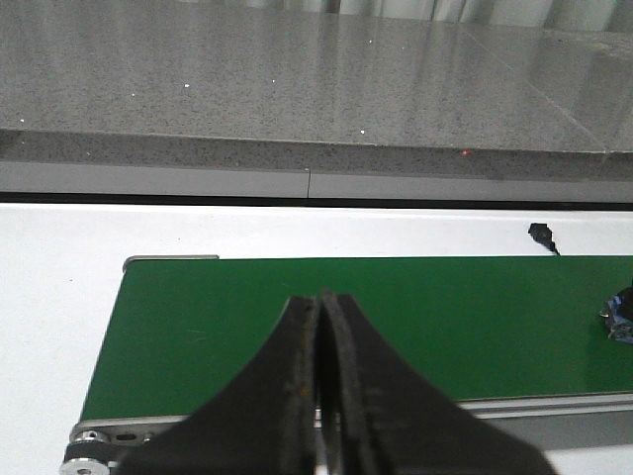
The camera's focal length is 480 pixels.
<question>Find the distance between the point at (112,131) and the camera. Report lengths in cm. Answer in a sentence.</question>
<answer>From the lens, the point at (112,131) is about 54.8 cm away.</answer>
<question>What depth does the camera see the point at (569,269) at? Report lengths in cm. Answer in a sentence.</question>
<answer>The z-distance from the camera to the point at (569,269) is 46.0 cm.</answer>
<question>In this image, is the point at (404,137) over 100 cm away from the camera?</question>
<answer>no</answer>
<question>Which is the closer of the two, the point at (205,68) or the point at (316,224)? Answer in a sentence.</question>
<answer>Between the point at (205,68) and the point at (316,224), the one that comes first in depth is the point at (316,224).</answer>
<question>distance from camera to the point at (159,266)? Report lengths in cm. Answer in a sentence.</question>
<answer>The photo places the point at (159,266) at a depth of 41.6 cm.</answer>
